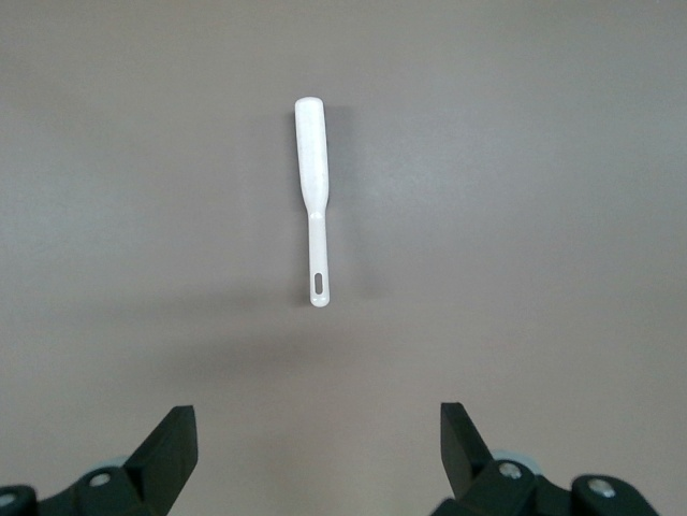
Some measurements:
Seen from the camera, the point at (329, 118) lies at a depth of 23.4 inches.
In camera coordinates, the brush at (312, 194) has a depth of 21.8 inches.
The depth of the point at (250, 256) is 24.1 inches.
Out of the point at (303, 147) and the point at (451, 412), the one further from the camera is the point at (303, 147).
The point at (341, 391) lies at roughly 24.9 inches from the camera.
